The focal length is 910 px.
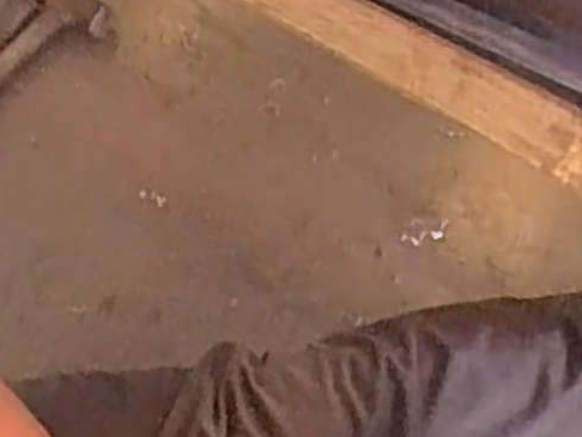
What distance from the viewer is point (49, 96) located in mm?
832

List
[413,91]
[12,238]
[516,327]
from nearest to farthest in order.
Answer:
[516,327] → [12,238] → [413,91]

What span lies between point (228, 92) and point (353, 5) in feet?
0.519

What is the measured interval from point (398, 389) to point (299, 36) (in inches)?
17.89

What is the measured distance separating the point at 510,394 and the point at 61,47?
1.743 ft

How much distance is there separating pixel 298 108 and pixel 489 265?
0.736 feet

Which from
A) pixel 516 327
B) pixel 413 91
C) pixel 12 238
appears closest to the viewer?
pixel 516 327

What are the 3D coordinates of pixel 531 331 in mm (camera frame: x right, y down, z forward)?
(149, 70, 572)

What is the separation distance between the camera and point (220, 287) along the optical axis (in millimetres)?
750

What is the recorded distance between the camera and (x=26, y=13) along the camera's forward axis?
0.854 m

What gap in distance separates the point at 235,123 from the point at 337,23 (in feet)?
0.475

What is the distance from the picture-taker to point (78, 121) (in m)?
0.822

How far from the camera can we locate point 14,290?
2.503ft

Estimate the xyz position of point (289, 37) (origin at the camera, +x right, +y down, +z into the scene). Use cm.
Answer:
(-0.2, -17.5, 87.7)

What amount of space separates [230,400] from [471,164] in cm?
39.4

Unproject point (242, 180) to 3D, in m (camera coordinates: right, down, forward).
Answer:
(-0.043, -0.034, 0.799)

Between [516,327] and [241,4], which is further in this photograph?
[241,4]

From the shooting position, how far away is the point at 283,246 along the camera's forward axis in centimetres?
76.0

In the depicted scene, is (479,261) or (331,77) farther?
(331,77)

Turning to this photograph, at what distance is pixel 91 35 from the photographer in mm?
862

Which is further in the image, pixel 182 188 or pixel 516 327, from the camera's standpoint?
pixel 182 188

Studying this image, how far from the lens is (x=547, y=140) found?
2.696ft

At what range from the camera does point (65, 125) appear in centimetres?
81.6
